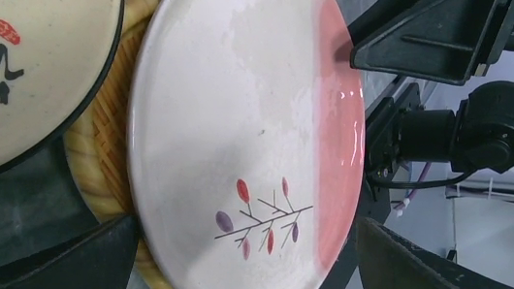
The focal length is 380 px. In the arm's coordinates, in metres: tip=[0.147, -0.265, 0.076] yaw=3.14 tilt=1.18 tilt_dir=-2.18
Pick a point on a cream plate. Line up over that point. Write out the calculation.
Cream plate: pixel (245, 127)
Spot straight below the gripper: (190, 217)
Offset right in the image ≈ 0.037 m
Offset up in the image ≈ 0.043 m
Image right, in the arm's axes = (cos(yaw), sin(yaw)) = (cos(3.14), sin(3.14)) = (-1.000, 0.002)
Image up, in the arm's axes = (-sin(yaw), cos(yaw)) = (-0.002, -1.000)
Move = offset right × image right + offset up × image up = 0.037 × (-1.000, 0.002) + 0.043 × (-0.002, -1.000) = (-0.037, -0.043) m
Goal = tip + move = (0.147, -0.265) + (-0.037, -0.043) = (0.110, -0.308) m
Distance to move = √((-0.037)² + (-0.043)²) = 0.057 m
Lined up before the move (within 0.02 m)? 0.057 ≥ 0.02, so no
